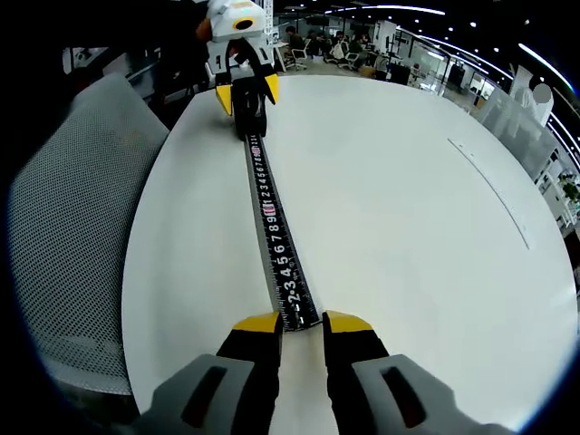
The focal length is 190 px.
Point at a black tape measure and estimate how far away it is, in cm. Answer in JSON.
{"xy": [286, 281], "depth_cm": 13.5}
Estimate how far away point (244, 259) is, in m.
0.154
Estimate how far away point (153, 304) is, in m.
0.125
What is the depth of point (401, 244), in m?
0.162
